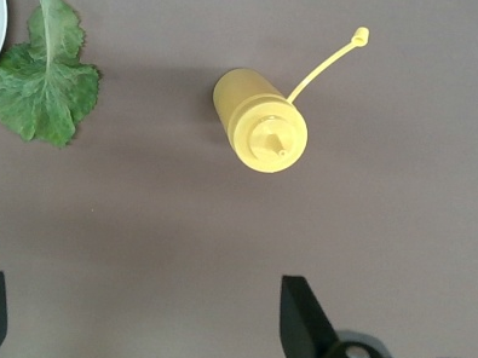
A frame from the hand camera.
[request] To slide the lettuce leaf toward the yellow squeeze bottle at 265,127, which way should I push it, left or right, from the camera's view?
[reply] Right.
[request] If the lettuce leaf and the yellow squeeze bottle at 265,127 were accidentally swapped, on which side of the yellow squeeze bottle at 265,127 would the lettuce leaf then be, left or right?
[reply] Right.
